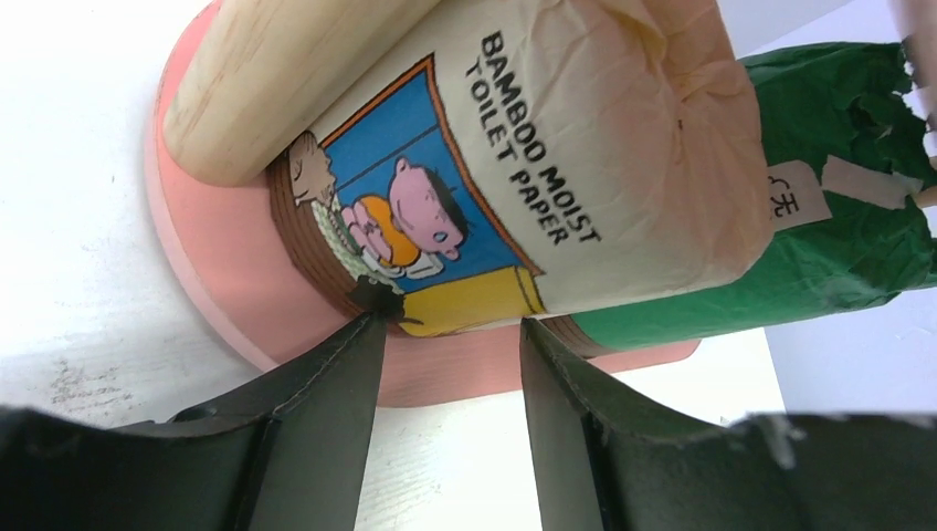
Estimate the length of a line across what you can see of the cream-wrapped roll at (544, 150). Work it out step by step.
True span ≈ 13.2 cm
Opposite edges: (271, 195), (758, 116)
Span in the image = √((758 - 271)² + (195 - 116)²) = 493 px
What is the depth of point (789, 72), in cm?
15.0
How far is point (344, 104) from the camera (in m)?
0.11
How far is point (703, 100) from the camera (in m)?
0.10
